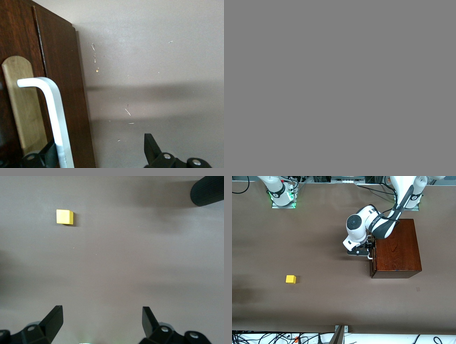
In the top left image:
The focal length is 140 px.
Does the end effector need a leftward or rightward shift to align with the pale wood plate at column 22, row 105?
left
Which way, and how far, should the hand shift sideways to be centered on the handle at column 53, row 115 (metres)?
left by 0.042m
